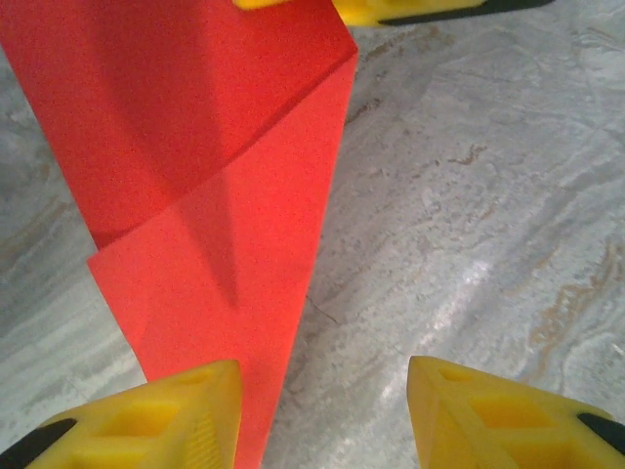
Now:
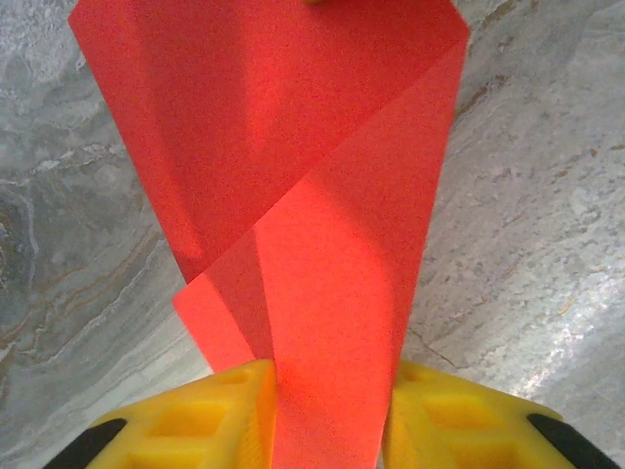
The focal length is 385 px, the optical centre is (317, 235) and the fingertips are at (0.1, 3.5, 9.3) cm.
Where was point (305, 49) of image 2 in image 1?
[236, 47]
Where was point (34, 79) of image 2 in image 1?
out of view
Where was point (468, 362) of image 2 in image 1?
[347, 319]
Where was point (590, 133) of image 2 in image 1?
[435, 148]
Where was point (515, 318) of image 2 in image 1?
[382, 283]
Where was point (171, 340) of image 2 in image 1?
[74, 310]
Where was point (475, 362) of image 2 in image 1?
[352, 319]
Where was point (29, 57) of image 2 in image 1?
out of view
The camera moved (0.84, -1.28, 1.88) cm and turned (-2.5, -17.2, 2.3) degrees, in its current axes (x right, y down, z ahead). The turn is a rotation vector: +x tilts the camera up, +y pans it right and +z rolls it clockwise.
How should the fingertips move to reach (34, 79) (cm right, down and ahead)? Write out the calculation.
In image 1: out of view, so can't triangulate
Depth by eye ~ 13.1 cm
Right of the camera ~ -9.8 cm
Down from the camera ~ -5.4 cm
From the fingertips = (right, down, depth) - fingertips = (-9.8, -5.4, 13.1) - (0.1, 3.5, 9.3) = (-9.9, -8.9, 3.8) cm
Would closing now pinch that exact spot? no
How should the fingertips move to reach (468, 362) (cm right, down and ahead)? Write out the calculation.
In image 1: (347, 319)
Lens distortion: small
Corrected for the turn = (347, 319) rotated by (2.5, 17.2, -2.3) degrees = (472, 303)
Shift in y = 303 - 362 = -59 px
Pixels from centre = 303 - 235 = 68 px
Depth = (focal length * move down - pixels from centre * move ahead) / shift = (385 * (-1.28) - 68 * 1.88) / (-59) = (-492.8 - 127.84) / (-59) = -620.64 / (-59) = 10.5 cm
Right of the camera = (x - centre x) * depth / focal length = (468 - 317) * 10.5 / 385 = 4.1 cm
Down from the camera = (y - centre y) * depth / focal length = (362 - 235) * 10.5 / 385 = 3.5 cm
From the fingertips = (right, down, depth) - fingertips = (4.1, 3.5, 10.5) - (0.1, 3.5, 9.3) = (4.0, 0.0, 1.2) cm
Would closing now pinch that exact spot? maybe
